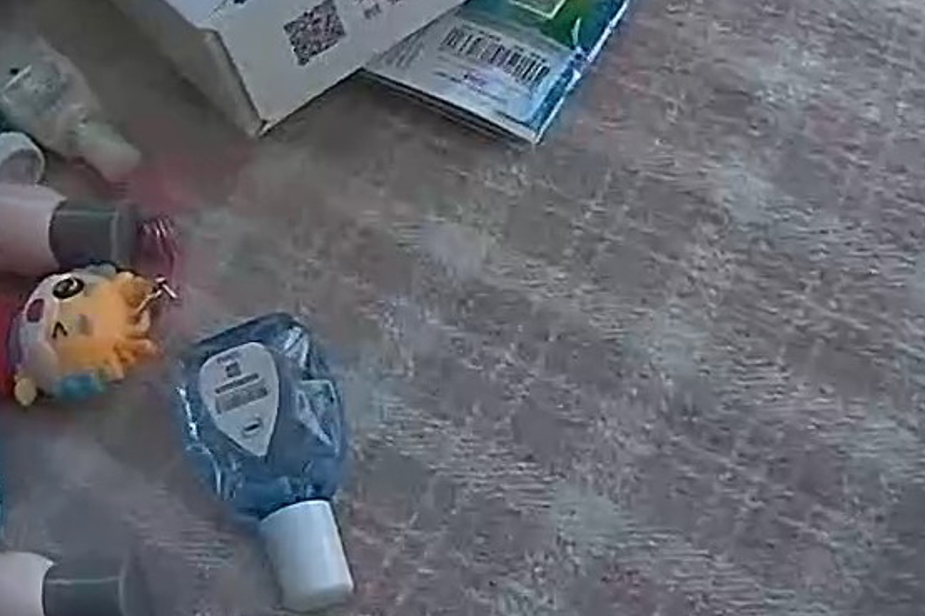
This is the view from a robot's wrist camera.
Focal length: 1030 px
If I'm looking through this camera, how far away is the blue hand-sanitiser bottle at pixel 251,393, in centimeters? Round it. About 19 centimeters.
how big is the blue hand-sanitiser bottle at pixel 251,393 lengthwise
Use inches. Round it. It comes to about 2 inches.
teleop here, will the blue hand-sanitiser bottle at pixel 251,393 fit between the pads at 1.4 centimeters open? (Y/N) N.
